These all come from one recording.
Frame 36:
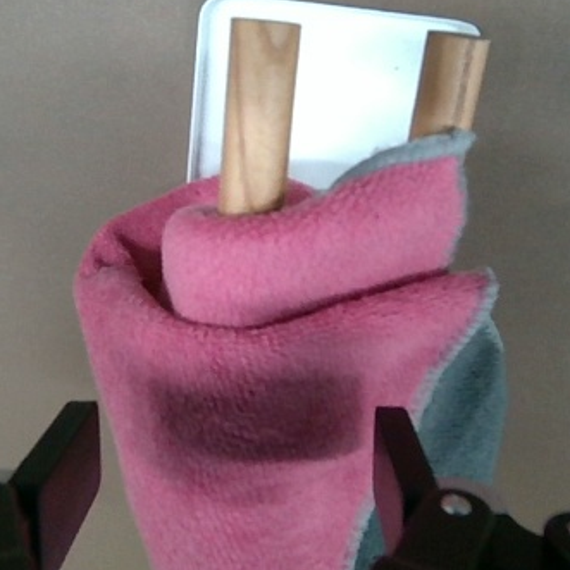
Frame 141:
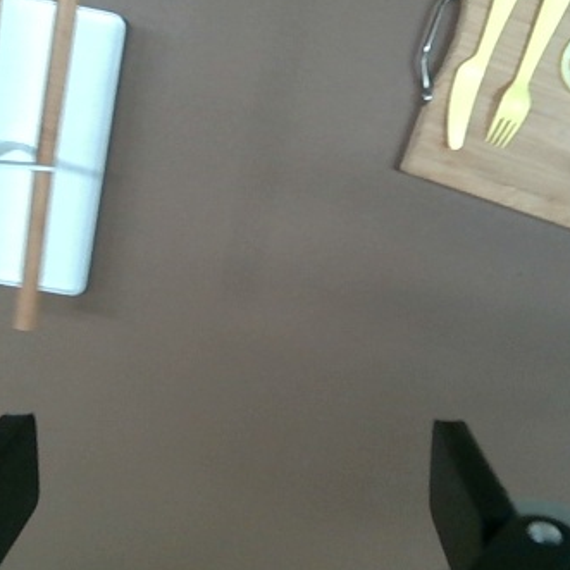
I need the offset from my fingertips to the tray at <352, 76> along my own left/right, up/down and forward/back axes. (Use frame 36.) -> 39 millimetres right, 103 millimetres up, 103 millimetres forward
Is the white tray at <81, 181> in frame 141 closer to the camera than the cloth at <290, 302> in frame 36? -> no
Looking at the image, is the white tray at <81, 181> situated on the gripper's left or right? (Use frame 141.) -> left
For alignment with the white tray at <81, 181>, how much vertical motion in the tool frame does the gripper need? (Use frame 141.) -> 47 millimetres up
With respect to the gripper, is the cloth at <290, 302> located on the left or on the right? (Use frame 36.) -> right
